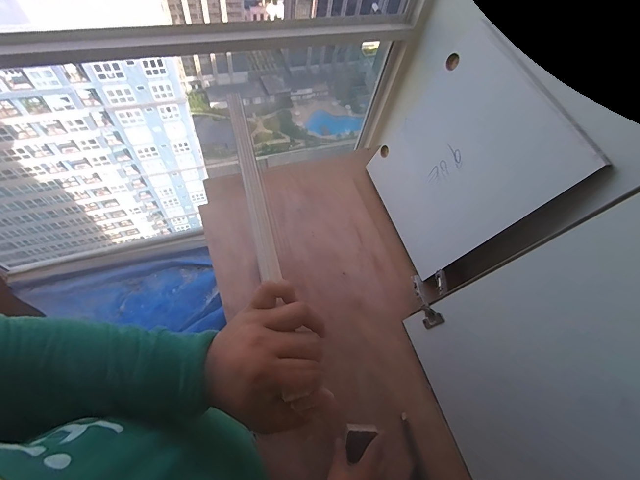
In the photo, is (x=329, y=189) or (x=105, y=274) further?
(x=105, y=274)

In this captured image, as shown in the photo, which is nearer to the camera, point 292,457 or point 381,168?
point 292,457

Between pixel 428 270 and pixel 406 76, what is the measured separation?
637 mm

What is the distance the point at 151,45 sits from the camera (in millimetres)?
752

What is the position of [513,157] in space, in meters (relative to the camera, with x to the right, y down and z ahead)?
(0.389, -0.166, 0.650)

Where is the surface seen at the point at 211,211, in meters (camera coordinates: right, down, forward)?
(-0.298, -0.079, 0.888)

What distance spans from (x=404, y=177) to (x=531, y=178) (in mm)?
338

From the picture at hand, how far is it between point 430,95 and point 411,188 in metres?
0.233

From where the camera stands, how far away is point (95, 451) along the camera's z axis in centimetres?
21.1

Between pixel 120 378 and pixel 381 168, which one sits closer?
pixel 120 378

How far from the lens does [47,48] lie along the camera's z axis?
69.7 centimetres

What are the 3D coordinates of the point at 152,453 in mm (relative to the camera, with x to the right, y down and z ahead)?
(-124, 159, 240)

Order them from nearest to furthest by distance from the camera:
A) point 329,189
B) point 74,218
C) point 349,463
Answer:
point 349,463, point 329,189, point 74,218

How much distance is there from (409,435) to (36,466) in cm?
69.8

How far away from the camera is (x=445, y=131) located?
2.530 ft

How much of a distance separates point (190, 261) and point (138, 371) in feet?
4.156

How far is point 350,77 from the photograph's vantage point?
1126 millimetres

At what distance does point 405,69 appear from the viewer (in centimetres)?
102.4

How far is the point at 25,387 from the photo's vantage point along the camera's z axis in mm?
249

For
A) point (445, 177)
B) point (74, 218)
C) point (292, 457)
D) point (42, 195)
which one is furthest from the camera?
point (74, 218)

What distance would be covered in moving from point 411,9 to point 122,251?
1418 mm

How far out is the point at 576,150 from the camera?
562 millimetres

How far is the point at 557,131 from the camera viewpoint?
1.932 feet
